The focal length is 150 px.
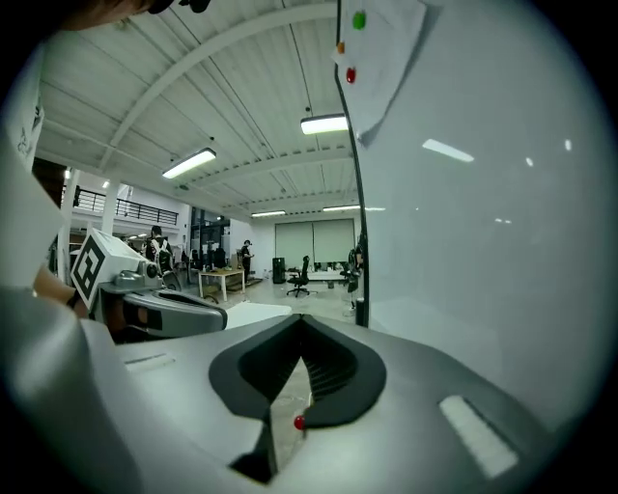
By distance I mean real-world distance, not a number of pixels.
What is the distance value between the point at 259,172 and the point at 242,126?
93.4 cm

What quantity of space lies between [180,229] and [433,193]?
5.860m

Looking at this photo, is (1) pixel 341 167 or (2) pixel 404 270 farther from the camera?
(1) pixel 341 167

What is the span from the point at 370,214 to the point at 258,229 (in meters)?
4.641

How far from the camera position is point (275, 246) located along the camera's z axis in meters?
4.575

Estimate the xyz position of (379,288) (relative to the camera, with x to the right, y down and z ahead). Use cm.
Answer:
(10.1, 6.1, 18.6)

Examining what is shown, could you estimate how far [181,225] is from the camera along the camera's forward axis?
13.055 feet

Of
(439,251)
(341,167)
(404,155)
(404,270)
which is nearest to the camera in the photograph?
(439,251)

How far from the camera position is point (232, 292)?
3.973 metres

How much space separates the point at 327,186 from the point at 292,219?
1.498m

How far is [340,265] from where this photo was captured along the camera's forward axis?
4.707m

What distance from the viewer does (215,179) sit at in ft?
8.666

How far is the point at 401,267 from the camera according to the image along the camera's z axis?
13.2cm

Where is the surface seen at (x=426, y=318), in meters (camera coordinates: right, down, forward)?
(0.094, 0.059, 0.089)

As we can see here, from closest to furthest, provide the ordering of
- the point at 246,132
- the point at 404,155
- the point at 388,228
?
1. the point at 404,155
2. the point at 388,228
3. the point at 246,132

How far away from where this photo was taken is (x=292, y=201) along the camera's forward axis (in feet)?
13.512

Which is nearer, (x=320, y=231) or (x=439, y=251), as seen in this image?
(x=439, y=251)

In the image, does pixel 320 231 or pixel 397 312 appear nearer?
pixel 397 312

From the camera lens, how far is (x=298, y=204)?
4.132m

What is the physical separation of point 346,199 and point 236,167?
2960mm

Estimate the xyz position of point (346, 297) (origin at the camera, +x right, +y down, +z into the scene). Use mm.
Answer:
(1040, 1417, 3685)

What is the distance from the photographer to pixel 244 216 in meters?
4.292

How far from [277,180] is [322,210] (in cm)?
167.0
